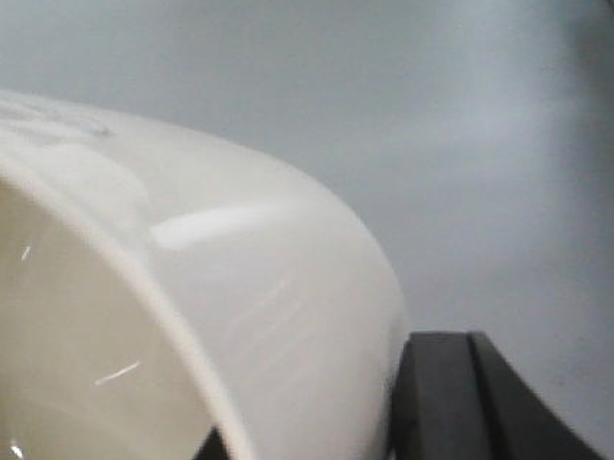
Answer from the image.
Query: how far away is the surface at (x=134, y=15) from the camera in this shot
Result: About 201.6 cm.
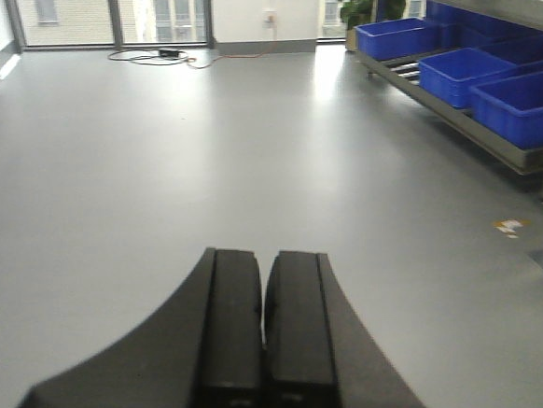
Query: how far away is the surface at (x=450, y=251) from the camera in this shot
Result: About 165.2 cm.
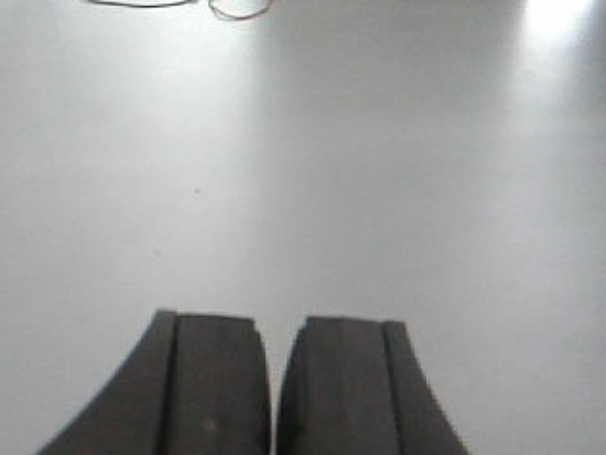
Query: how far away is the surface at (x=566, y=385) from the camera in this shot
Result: About 151.6 cm.
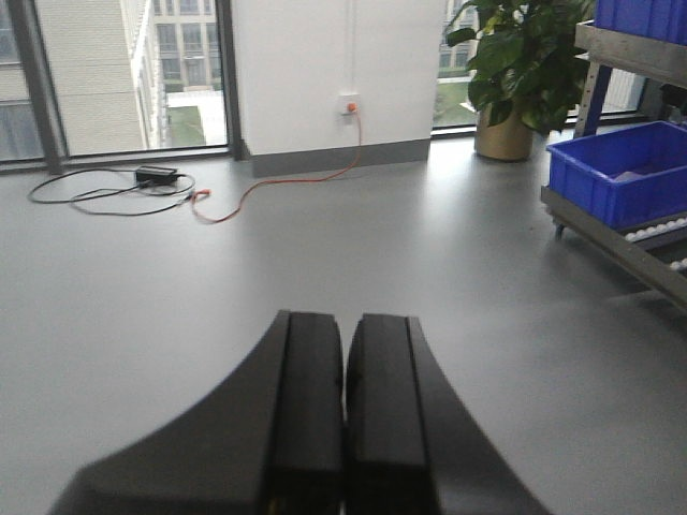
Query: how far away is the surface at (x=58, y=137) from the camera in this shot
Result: About 246.5 cm.
